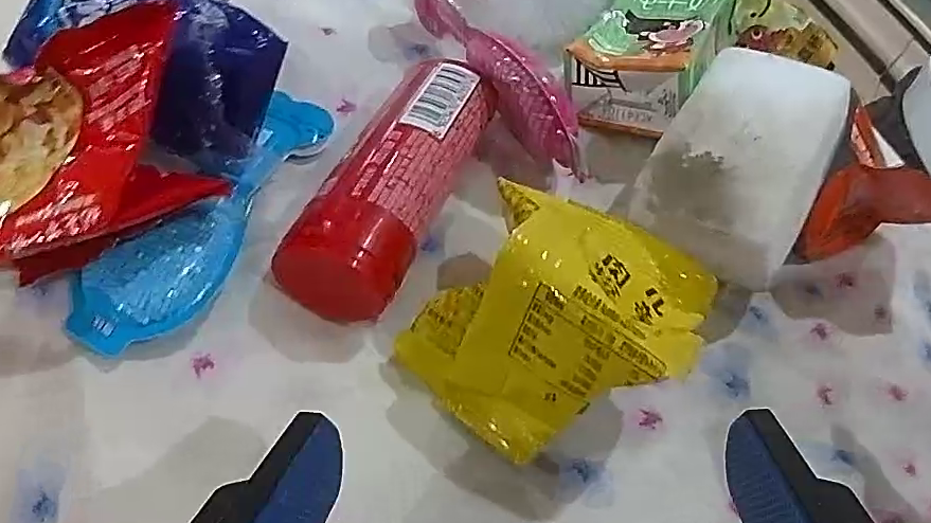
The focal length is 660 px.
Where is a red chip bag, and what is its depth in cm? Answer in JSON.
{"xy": [31, 159], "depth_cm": 11.9}
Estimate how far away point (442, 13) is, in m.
0.23
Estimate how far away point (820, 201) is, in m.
0.20
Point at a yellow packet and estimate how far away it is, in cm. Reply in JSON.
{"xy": [560, 328], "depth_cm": 13.3}
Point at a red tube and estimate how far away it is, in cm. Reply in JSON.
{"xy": [391, 191], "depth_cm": 16.1}
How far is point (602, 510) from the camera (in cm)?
14.8
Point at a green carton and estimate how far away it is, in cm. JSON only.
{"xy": [656, 42], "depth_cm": 22.0}
